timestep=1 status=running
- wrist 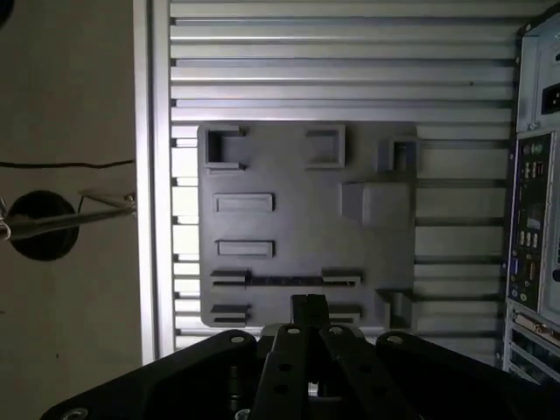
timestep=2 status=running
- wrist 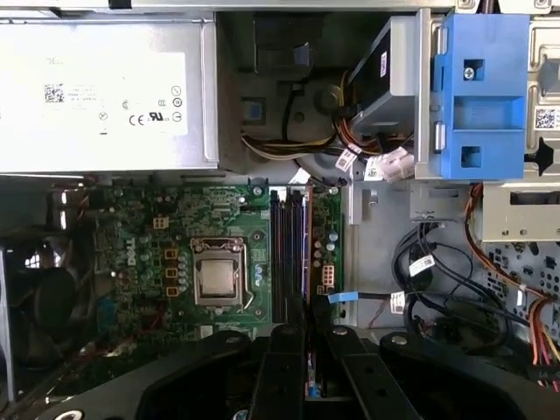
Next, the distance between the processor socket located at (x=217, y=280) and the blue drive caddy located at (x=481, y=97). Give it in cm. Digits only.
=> 25.7
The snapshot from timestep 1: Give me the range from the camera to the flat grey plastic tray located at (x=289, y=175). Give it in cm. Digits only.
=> 34.1
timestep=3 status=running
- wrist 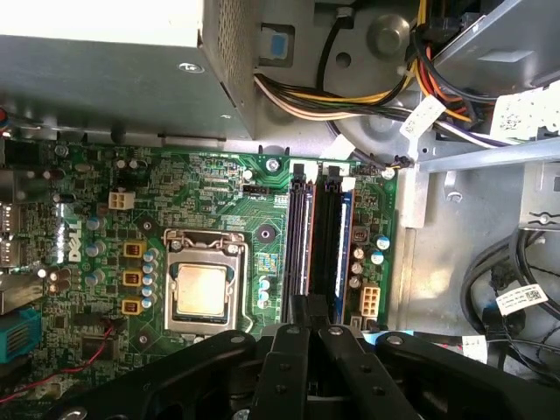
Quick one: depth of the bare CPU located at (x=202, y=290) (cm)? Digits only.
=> 21.6
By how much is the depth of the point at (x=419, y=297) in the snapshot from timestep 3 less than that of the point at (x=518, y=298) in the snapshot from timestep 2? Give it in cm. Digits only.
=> 6.2
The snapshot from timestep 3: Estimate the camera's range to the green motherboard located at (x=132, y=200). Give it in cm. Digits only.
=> 21.4
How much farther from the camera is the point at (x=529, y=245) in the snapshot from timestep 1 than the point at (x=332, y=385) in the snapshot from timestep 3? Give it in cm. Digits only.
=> 20.8
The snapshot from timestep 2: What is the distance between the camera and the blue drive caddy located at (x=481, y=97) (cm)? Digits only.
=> 17.4
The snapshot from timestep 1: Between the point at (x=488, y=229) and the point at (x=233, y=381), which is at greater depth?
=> point at (x=488, y=229)
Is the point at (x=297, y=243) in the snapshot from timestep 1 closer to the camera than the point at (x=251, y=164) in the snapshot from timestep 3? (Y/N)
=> N.
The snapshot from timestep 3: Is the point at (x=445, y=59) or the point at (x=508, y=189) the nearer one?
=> point at (x=445, y=59)
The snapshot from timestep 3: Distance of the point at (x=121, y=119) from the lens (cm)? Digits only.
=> 17.7
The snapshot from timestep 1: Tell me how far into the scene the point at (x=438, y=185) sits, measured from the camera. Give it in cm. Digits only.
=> 34.6
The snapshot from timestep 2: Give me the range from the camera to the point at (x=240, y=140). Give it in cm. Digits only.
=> 30.2
